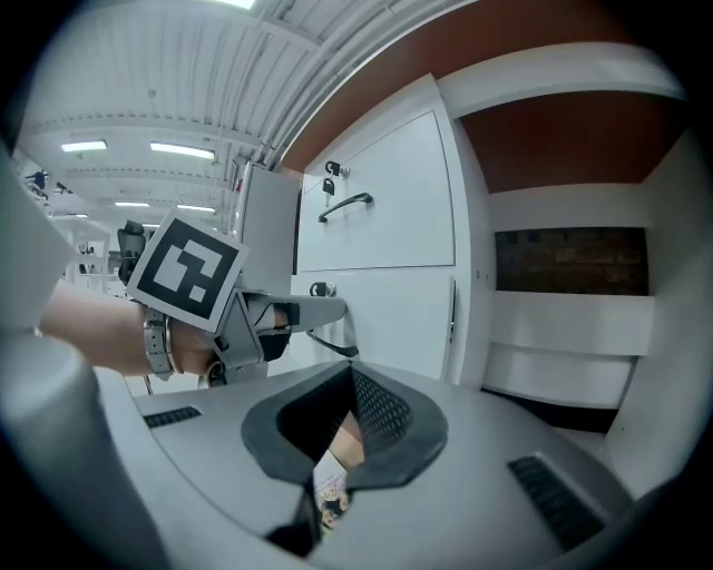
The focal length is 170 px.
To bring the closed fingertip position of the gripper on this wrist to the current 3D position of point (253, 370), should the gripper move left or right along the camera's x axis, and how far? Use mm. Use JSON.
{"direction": "left", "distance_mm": 78}

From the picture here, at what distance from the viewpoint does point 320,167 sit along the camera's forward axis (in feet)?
0.98

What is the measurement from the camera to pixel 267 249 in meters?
1.43

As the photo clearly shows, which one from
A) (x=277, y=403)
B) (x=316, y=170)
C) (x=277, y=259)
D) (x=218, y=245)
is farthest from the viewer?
(x=277, y=259)

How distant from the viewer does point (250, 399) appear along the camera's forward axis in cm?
5.6

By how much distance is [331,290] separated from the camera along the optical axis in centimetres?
24.8

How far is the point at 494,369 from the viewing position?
15.67 inches

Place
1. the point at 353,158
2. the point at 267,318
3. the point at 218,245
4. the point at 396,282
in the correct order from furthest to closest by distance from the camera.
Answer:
the point at 353,158 > the point at 396,282 > the point at 267,318 > the point at 218,245

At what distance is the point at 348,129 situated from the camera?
23.7cm

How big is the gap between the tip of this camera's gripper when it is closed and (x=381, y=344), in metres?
0.09

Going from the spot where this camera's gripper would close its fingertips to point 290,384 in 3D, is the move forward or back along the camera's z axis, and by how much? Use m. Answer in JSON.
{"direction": "back", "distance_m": 0.034}

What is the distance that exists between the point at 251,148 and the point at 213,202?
2.65 meters

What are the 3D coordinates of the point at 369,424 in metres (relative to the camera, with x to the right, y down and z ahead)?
(0.009, 0.084, 0.078)

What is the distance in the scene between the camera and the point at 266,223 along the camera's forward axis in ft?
4.63

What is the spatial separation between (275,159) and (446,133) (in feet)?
11.60

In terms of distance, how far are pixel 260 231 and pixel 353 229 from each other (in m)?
1.47

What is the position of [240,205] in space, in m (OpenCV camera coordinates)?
(-1.015, -0.650, 1.267)

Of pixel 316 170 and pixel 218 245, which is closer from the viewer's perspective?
pixel 218 245

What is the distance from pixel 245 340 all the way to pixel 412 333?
0.14m

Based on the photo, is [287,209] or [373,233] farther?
[287,209]

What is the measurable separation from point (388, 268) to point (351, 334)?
103 millimetres

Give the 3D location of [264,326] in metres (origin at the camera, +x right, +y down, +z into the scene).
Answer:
(-0.073, 0.040, 0.126)

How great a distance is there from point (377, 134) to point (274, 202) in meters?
1.58

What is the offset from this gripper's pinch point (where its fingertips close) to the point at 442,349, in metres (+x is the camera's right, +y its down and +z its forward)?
(0.085, 0.009, 0.024)

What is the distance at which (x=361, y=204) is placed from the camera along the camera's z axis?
0.21 meters

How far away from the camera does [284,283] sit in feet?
5.11
